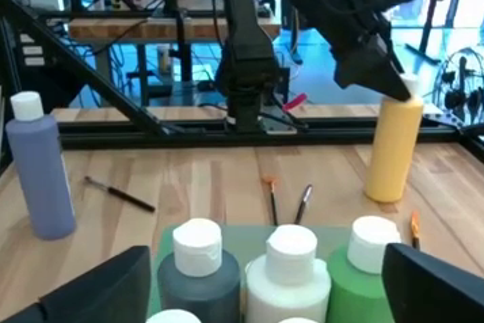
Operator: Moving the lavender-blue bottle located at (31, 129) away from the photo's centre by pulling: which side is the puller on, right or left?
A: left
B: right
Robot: A
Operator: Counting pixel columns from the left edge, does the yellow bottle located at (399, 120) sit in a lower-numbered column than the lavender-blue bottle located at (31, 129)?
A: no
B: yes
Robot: A
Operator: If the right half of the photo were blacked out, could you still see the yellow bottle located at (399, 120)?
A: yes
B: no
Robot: B
